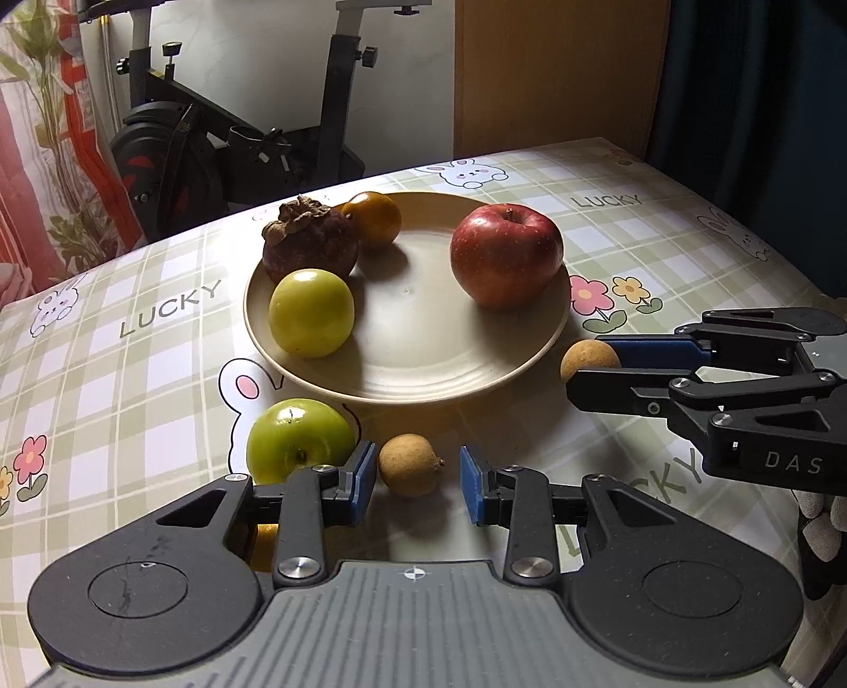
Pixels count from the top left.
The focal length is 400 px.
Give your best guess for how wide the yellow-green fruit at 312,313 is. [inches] 1.8 in
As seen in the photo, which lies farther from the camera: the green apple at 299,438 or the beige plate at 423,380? The beige plate
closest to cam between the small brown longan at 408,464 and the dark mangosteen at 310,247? The small brown longan
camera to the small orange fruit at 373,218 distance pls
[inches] 10.0 in
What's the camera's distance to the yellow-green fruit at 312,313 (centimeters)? 19.0 cm
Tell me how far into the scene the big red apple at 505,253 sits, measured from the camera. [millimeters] 193 mm
